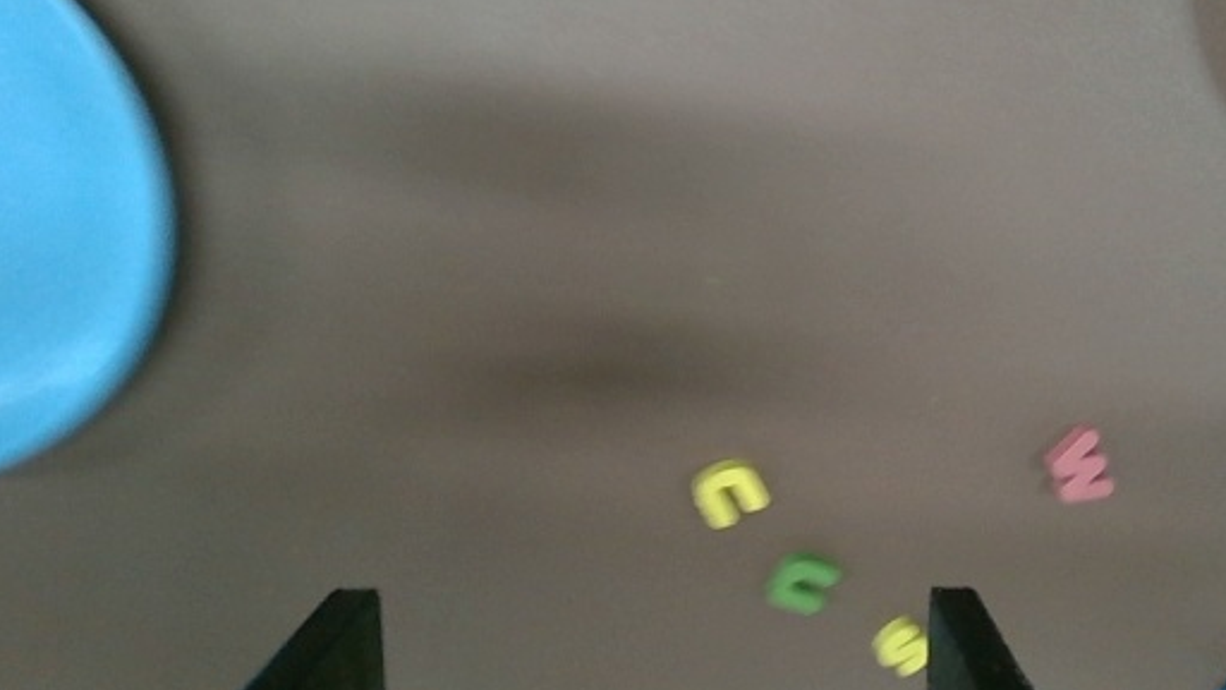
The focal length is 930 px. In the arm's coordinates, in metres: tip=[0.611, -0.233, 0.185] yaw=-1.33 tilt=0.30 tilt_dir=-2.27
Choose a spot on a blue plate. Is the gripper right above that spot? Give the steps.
Blue plate: at (56, 180)
Spot straight below the gripper: (591, 261)
Error right in the image ~ -0.168 m
Error up in the image ~ 0.044 m
Image right, in the arm's axes = (cos(yaw), sin(yaw)) = (cos(-1.33), sin(-1.33)) = (0.238, -0.971)
Image up, in the arm's axes = (-sin(yaw), cos(yaw)) = (0.971, 0.238)
Move = error right * image right + error up * image up = -0.168 * (0.238, -0.971) + 0.044 * (0.971, 0.238) = (0.003, 0.174) m
Goal = tip + move = (0.611, -0.233) + (0.003, 0.174) = (0.614, -0.059) m
Length of the move = sqrt(0.003**2 + 0.174**2) = 0.174 m
Lined up (within 0.02 m)? 0.174 >= 0.02, so no
